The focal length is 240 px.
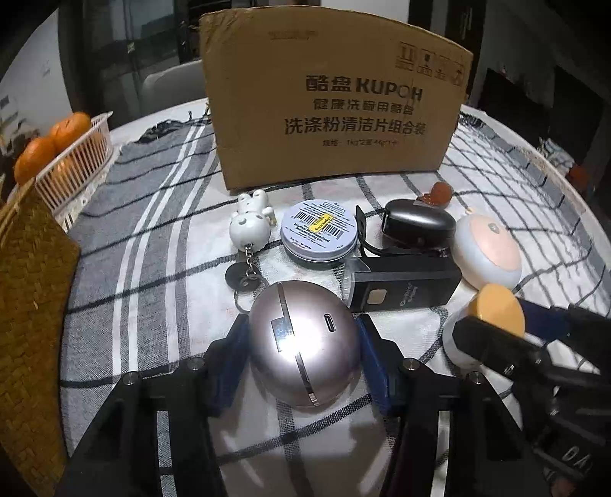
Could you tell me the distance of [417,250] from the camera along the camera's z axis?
0.432 feet

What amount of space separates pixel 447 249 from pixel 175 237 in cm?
19.9

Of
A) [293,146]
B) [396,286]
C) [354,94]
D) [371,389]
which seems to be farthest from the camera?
[293,146]

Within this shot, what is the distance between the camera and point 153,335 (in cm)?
11.6

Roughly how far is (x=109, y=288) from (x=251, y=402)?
13.5 cm

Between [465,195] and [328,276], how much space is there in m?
0.190

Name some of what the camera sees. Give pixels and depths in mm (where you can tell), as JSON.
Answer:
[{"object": "black flashlight box", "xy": [400, 283], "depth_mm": 112}, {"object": "black pouch", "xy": [418, 225], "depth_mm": 128}, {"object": "round tin", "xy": [319, 233], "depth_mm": 140}, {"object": "orange basket", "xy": [68, 153]}, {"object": "woven mat", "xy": [27, 313]}, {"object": "pink dome lamp", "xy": [486, 252], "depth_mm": 121}]

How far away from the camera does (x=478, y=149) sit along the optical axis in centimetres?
30.2

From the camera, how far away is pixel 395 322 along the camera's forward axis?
0.410 ft

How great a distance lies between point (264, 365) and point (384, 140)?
7.59 inches

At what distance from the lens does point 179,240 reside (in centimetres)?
16.0

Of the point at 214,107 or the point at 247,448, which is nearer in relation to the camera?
the point at 247,448

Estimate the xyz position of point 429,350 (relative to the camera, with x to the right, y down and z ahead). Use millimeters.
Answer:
(73, 52, 114)

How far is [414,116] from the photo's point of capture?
0.158m

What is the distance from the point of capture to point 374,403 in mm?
99

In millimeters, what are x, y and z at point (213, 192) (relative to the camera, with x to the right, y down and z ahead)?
(-79, -60, 193)

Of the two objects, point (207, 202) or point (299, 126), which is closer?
point (299, 126)

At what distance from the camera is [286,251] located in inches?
6.10
